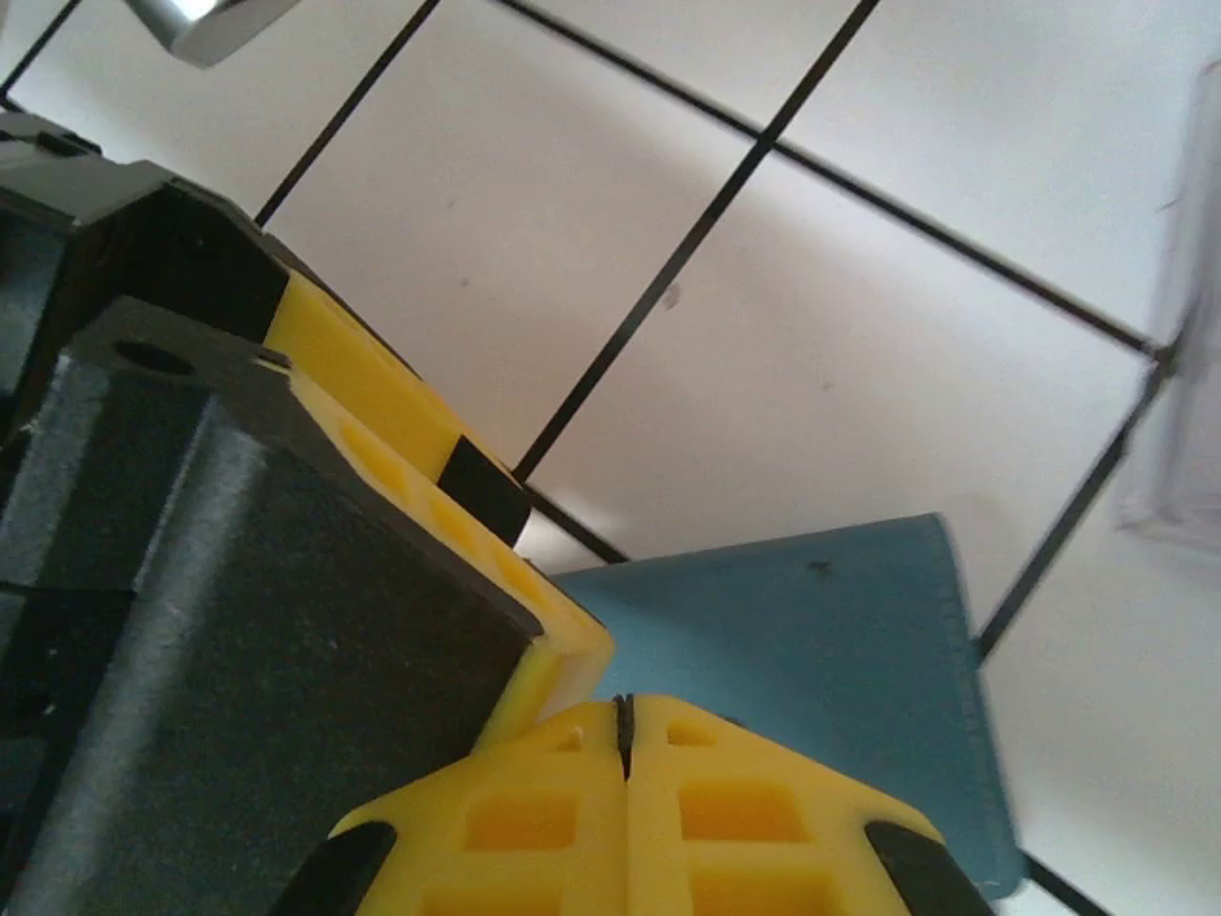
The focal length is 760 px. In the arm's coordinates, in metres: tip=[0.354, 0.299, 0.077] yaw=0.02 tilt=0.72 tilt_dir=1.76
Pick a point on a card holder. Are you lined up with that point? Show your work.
Card holder: at (802, 649)
Going straight down, the gripper lands at: (672, 705)
Offset right in the image ≈ 0.025 m
Offset up in the image ≈ 0.010 m
Image right, in the arm's axes = (cos(yaw), sin(yaw)) = (cos(0.02), sin(0.02)) = (1.000, 0.020)
Image up, in the arm's axes = (-sin(yaw), cos(yaw)) = (-0.020, 1.000)
Move = offset right × image right + offset up × image up = 0.025 × (1.000, 0.020) + 0.010 × (-0.020, 1.000) = (0.025, 0.011) m
New position = tip + move = (0.354, 0.299) + (0.025, 0.011) = (0.379, 0.310) m
Length of the move = √(0.025² + 0.011²) = 0.027 m
Lined up (within 0.02 m)? 0.027 ≥ 0.02, so no
